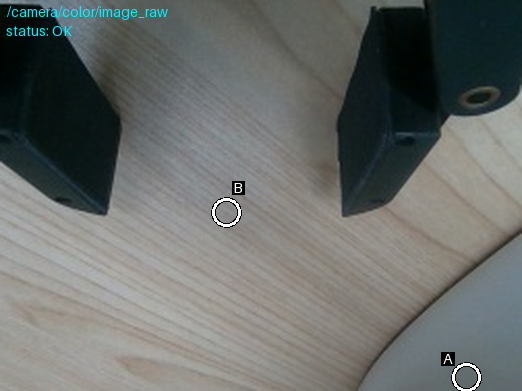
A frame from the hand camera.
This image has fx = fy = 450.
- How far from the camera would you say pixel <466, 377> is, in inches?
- 4.1 in
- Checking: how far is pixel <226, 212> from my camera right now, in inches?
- 4.8 in
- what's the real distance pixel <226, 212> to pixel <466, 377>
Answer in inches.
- 2.8 in
